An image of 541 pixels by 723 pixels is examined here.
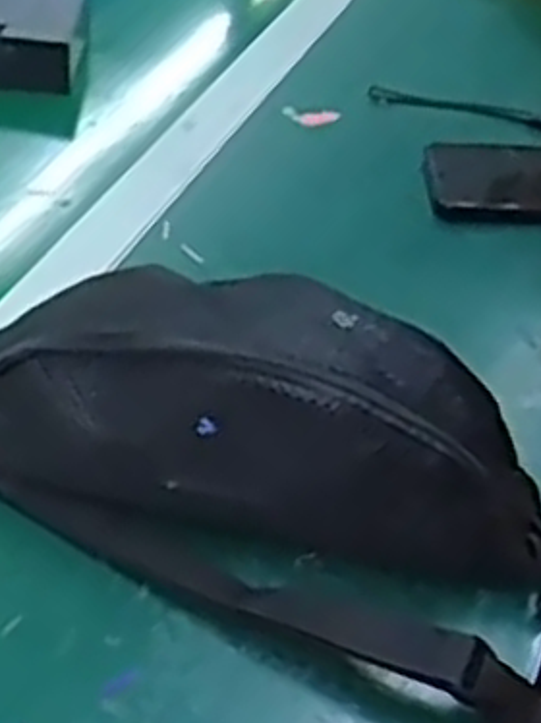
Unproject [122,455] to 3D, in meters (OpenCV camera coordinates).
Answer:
(-0.067, 0.043, 0.575)

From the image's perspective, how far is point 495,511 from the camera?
1.802 feet

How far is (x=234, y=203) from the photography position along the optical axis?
0.77 m

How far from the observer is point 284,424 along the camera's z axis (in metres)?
0.55

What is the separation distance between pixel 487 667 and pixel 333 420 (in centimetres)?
12.1

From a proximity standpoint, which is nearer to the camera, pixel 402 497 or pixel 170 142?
pixel 402 497

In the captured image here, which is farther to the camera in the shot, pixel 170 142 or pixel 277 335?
pixel 170 142

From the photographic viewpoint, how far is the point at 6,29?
2.833 feet

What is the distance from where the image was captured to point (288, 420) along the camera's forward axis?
21.45 inches

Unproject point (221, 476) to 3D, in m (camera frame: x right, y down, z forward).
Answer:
(-0.022, 0.052, 0.570)

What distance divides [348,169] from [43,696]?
42.3 cm

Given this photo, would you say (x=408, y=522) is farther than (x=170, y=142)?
No

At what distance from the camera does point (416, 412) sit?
0.54 metres

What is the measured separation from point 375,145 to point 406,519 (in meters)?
0.36

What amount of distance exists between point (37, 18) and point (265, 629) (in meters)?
0.51

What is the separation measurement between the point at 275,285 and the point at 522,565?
173mm

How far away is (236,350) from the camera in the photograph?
1.784ft

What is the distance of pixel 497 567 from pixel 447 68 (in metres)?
0.44

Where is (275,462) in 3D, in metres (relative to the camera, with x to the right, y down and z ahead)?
(0.002, 0.045, 0.560)

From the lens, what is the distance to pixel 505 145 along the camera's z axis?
84.4 cm

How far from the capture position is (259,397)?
1.774ft
